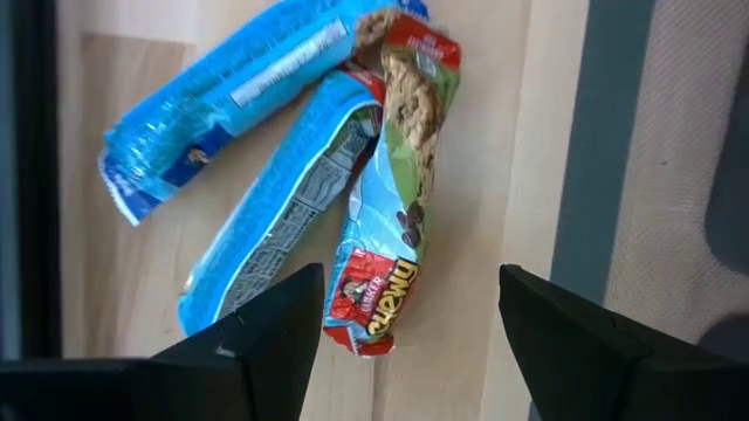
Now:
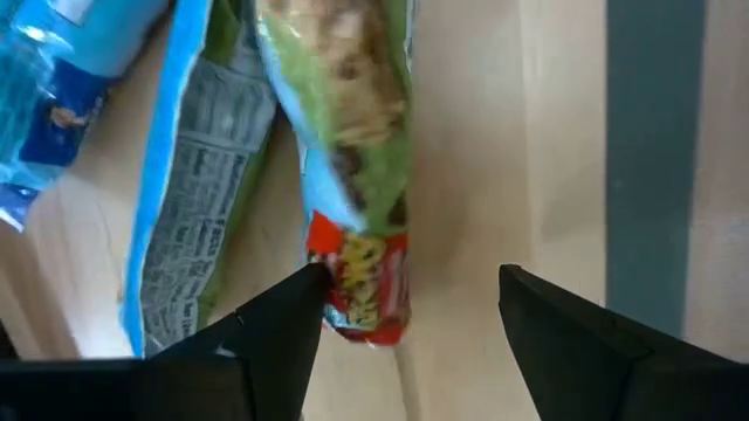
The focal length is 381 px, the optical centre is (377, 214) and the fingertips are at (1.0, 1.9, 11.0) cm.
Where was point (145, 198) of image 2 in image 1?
[251, 226]
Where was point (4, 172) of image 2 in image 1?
[146, 184]
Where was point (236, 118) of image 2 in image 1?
[321, 188]
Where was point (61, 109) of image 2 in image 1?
[198, 150]
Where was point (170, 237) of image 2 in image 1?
[253, 257]
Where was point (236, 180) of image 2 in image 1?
[304, 227]
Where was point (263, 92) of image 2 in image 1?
[343, 175]
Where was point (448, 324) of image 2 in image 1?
[416, 354]
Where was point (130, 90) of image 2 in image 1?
[236, 146]
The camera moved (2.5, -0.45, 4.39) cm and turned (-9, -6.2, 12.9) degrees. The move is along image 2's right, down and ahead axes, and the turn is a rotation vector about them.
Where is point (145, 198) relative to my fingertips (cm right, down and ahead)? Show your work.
Same point in image 1: (251, 226)
Lens distortion: small
With the camera's turn undone = (251, 226) rotated by (9, 6.2, -12.9) degrees = (294, 190)
Parallax in x = 294 − 145 = 149 px
Pixels from centre = 294 − 377 = -83 px
Depth = (focal length × move right − pixels from centre × move ahead) ÷ parallax = (381 × 2.5 − (-83) × 4.39) ÷ 149 = (952.5 − (-364.37)) ÷ 149 = 1316.87 ÷ 149 = 8.8 cm
Right of the camera = (x − centre x) × depth ÷ focal length = (145 − 377) × 8.8 ÷ 381 = -5.4 cm
Down from the camera = (y − centre y) × depth ÷ focal length = (198 − 214) × 8.8 ÷ 381 = -0.4 cm
Offset = (right, down, depth) − fingertips = (-5.4, -0.4, 8.8) − (1.0, 1.9, 11.0) = (-6.4, -2.3, -2.2) cm
If I closed now, would that point be between the fingertips? no
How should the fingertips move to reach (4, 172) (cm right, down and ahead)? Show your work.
Same point in image 1: (146, 184)
Lens distortion: small
With the camera's turn undone = (146, 184) rotated by (9, 6.2, -12.9) degrees = (189, 173)
Parallax in x = 189 − 4 = 185 px
Pixels from centre = 189 − 377 = -188 px
Depth = (focal length × move right − pixels from centre × move ahead) ÷ parallax = (381 × 2.5 − (-188) × 4.39) ÷ 185 = (952.5 − (-825.32)) ÷ 185 = 1777.82 ÷ 185 = 9.6 cm
Right of the camera ≈ -9.6 cm
Down from the camera ≈ -1.1 cm
Offset = (right, down, depth) − fingertips = (-9.6, -1.1, 9.6) − (1.0, 1.9, 11.0) = (-10.6, -3.0, -1.4) cm
If I closed now, would that point be between the fingertips? no
